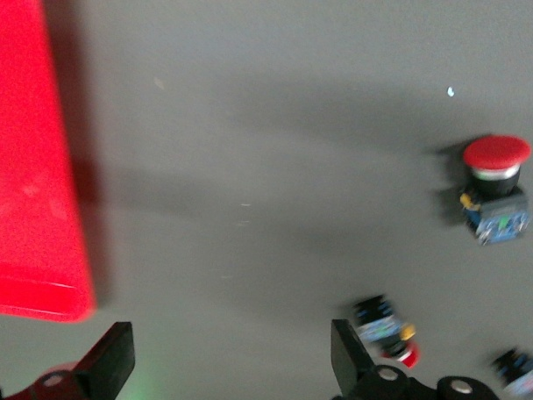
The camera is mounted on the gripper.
### Looking at this image, is the shallow red plastic tray at x=29, y=259 to the left of the gripper?
Yes.

### If the shallow red plastic tray at x=29, y=259 is the reference, is the red-capped button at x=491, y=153 farther from the camera or closer?
Closer.

### How should the gripper move sideways to get away from the red-capped button: to the left or to the right?
Left.

### Direction in the image for moving the shallow red plastic tray at x=29, y=259 to the red-capped button? Answer up or down.
Up.

